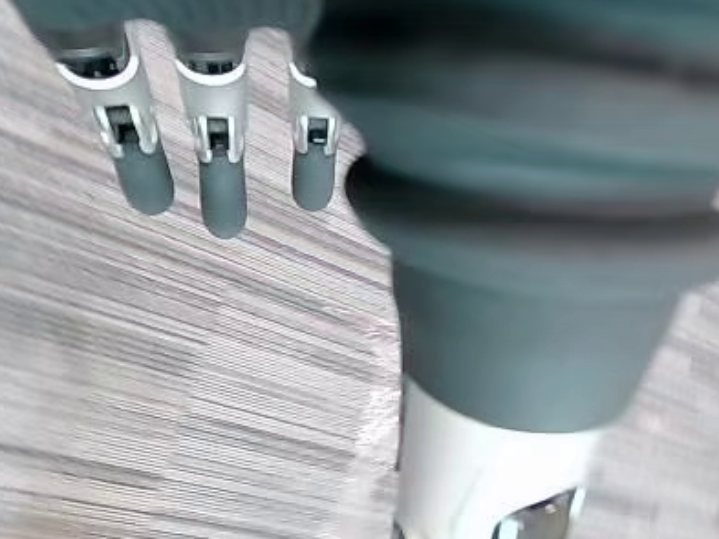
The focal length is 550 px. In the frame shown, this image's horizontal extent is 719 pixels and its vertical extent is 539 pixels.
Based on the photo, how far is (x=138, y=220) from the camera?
1.839 feet

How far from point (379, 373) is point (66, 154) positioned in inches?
16.57

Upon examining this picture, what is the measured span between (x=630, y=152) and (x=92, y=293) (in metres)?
0.554

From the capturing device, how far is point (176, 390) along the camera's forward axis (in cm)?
55.9

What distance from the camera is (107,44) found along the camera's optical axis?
0.105 m

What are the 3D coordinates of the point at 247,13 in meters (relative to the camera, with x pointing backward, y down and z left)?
(-0.084, -0.037, 0.017)

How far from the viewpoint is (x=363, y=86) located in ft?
0.212

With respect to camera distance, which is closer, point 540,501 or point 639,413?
point 540,501

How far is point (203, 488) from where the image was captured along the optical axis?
562mm

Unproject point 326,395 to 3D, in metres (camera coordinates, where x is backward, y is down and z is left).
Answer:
(-0.644, 0.150, 0.040)

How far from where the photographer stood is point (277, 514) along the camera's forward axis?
598mm

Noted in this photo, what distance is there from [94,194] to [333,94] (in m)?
0.543

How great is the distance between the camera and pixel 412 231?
70mm

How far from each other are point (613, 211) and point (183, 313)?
55.2 cm

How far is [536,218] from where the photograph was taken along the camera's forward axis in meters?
0.067

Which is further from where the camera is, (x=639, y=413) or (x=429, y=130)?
(x=639, y=413)

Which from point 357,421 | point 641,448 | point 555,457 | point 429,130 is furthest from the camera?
point 641,448

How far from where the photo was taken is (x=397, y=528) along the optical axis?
0.103 meters

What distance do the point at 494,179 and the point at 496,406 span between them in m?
0.033

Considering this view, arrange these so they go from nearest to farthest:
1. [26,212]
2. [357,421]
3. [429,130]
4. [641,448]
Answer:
[429,130] < [26,212] < [357,421] < [641,448]

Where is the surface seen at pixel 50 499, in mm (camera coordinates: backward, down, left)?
(-491, 221, 298)

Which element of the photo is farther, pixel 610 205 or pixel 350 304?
pixel 350 304

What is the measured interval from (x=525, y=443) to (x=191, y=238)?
1.796 ft
